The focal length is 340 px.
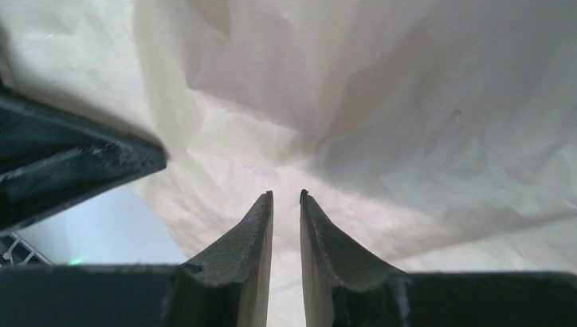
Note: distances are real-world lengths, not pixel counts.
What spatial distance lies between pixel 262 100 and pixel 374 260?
0.087 m

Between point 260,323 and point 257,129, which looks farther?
point 257,129

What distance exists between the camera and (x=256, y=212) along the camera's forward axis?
11.7 cm

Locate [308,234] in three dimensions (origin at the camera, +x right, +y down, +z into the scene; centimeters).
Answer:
(0.6, 2.1, 10.2)

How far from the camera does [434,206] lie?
0.429 ft

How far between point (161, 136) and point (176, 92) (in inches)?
1.18

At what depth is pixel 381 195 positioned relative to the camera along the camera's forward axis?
0.138m

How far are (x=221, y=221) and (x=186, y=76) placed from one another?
83mm

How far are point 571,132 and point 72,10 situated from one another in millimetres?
228

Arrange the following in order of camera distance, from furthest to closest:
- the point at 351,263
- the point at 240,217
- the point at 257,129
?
the point at 240,217, the point at 257,129, the point at 351,263

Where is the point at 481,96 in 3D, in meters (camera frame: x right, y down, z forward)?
(0.060, -0.021, 0.106)

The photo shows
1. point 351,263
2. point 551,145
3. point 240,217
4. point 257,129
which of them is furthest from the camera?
point 240,217

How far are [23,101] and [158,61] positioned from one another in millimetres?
60

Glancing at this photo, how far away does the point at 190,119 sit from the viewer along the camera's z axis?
16.7cm

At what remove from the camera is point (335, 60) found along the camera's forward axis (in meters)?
0.124

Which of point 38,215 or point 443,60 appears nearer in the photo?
point 443,60

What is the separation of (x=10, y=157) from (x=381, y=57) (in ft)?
0.537

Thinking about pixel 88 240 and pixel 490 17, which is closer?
pixel 490 17

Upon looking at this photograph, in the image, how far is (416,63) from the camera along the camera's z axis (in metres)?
0.111

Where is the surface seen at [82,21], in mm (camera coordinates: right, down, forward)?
(-110, -76, 182)

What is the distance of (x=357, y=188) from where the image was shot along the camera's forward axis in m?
0.142

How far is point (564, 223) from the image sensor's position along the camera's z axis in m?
0.114

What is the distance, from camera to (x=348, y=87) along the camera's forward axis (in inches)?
4.92
